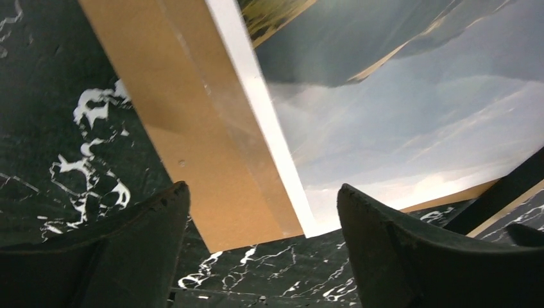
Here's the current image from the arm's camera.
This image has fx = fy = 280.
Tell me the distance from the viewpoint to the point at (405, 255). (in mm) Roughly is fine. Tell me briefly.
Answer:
Roughly 78 mm from the viewpoint.
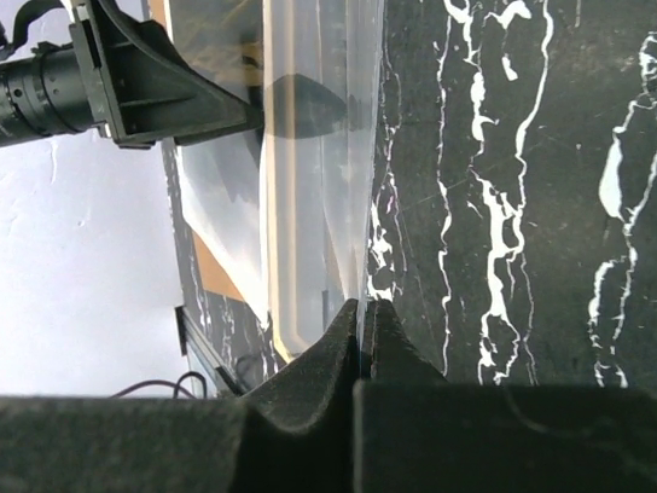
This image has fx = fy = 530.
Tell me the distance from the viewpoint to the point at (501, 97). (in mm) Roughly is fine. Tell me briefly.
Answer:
Roughly 209 mm from the viewpoint.
